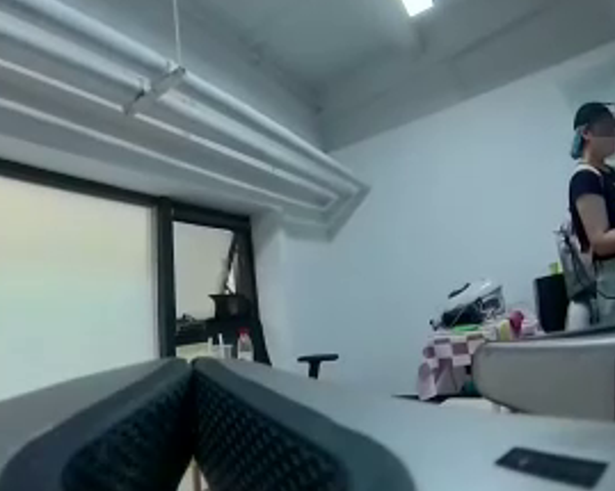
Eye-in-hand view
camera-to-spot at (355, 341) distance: 319 centimeters
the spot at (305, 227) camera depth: 306 centimeters
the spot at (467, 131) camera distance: 294 centimeters
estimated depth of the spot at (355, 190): 324 centimeters
